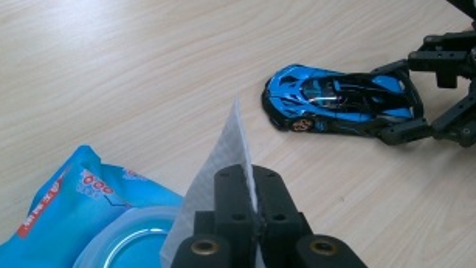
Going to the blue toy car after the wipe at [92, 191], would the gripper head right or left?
right
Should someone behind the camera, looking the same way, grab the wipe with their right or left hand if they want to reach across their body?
right
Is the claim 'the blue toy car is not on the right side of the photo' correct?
no
